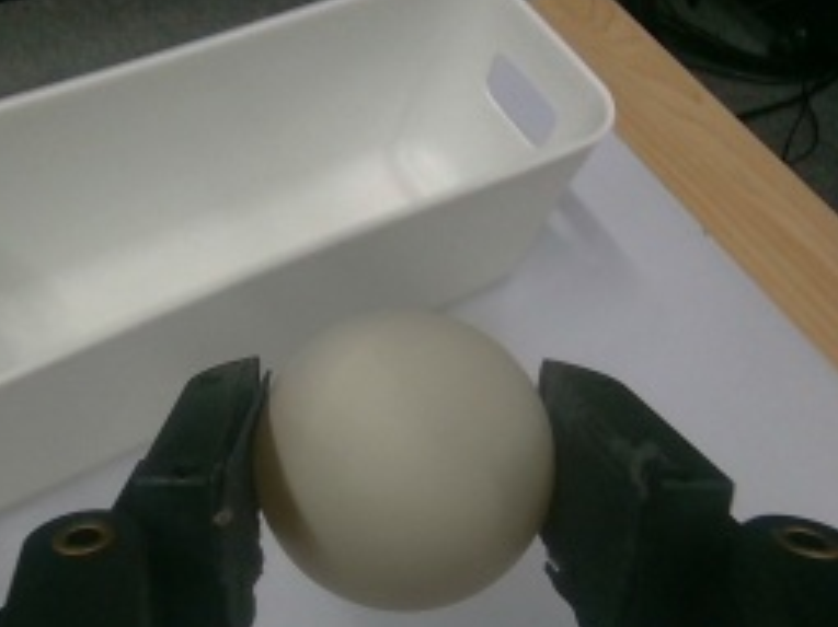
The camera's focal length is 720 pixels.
Before I do anything, I need to know how wide the cream-white ball is. I need it in millimeters. Number only.
37
Any idea how far the white plastic bin at (300, 175) is from the cream-white ball at (402, 434)? I need it in millimeters. Number only.
269
